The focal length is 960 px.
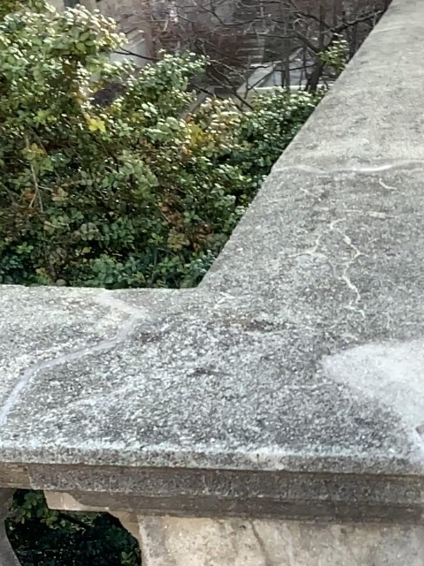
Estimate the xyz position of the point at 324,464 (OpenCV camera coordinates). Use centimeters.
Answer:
(10, 17, 88)

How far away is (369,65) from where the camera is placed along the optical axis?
2.66 metres

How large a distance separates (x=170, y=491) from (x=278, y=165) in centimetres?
86

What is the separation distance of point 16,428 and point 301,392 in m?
0.29

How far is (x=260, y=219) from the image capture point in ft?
4.77

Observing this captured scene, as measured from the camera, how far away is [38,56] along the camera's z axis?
255 cm

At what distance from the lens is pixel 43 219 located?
2.81 m

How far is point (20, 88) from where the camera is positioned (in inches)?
103

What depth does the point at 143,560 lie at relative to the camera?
1144 millimetres

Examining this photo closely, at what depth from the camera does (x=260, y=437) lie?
2.93ft

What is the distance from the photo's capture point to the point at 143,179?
276 cm

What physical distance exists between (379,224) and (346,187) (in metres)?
0.18

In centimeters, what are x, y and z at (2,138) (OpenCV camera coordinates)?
(-58, -40, 282)

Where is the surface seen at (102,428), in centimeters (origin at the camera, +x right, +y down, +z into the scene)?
(-11, 14, 94)

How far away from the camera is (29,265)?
2804mm
